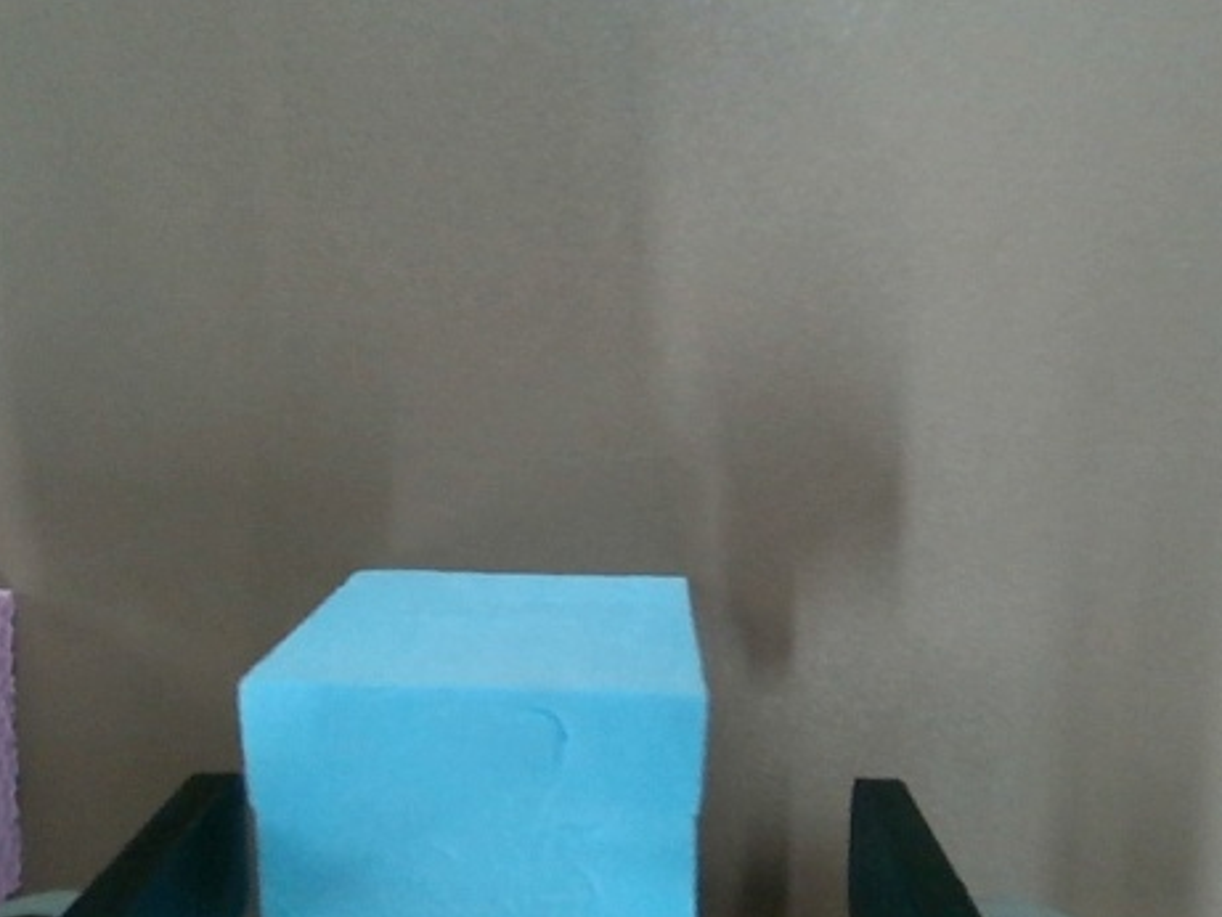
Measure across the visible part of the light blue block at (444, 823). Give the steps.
Real span ≈ 5.5 cm
Opposite edges: (257, 821), (694, 828)
Span in the image = sqrt((694 - 257)^2 + (828 - 821)^2) = 437 px
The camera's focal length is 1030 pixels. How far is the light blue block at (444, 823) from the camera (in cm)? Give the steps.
Distance = focal length * real span / span in the image = 1030 * 5.5 / 437 = 13.0 cm
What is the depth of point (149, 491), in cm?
18.8
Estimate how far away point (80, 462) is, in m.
0.19
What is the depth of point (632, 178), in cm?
17.9
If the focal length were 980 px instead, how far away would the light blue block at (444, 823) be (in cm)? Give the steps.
Distance = focal length * real span / span in the image = 980 * 5.5 / 437 = 12.3 cm
